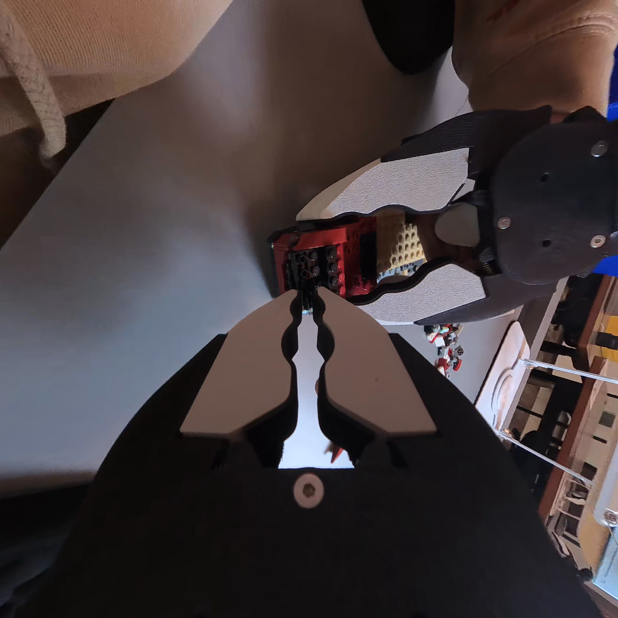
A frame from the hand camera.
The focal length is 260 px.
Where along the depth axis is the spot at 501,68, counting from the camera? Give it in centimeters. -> approx. 16.7 cm
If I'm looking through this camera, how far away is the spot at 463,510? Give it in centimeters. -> approx. 4.7 cm
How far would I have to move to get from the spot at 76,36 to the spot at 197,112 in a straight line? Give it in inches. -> approx. 2.3 in
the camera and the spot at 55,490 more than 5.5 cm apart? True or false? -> true
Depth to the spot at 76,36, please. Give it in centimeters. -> approx. 7.8 cm
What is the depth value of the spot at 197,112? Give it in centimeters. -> approx. 13.1 cm
